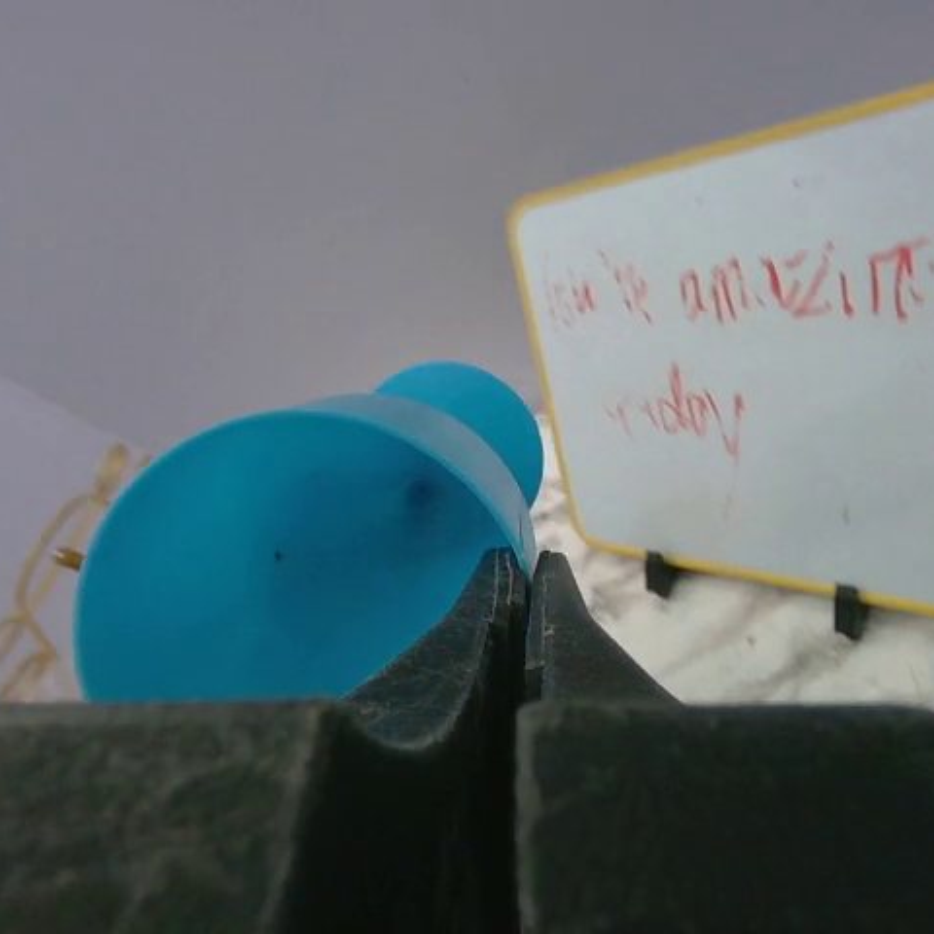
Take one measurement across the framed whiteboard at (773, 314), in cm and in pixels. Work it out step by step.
Actual span ≈ 27.8 cm
Edge pixels: (768, 131), (782, 585)
Apparent span = √((782 − 768)² + (585 − 131)²) = 454 px
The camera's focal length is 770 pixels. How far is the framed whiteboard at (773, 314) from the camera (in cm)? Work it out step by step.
Depth = focal length × actual span / apparent span = 770 × 27.8 / 454 = 47.1 cm
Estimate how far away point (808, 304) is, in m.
0.426
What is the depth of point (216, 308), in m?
0.730
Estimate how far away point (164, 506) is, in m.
0.142
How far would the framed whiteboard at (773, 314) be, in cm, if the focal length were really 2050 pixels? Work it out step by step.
Depth = focal length × actual span / apparent span = 2050 × 27.8 / 454 = 125.5 cm
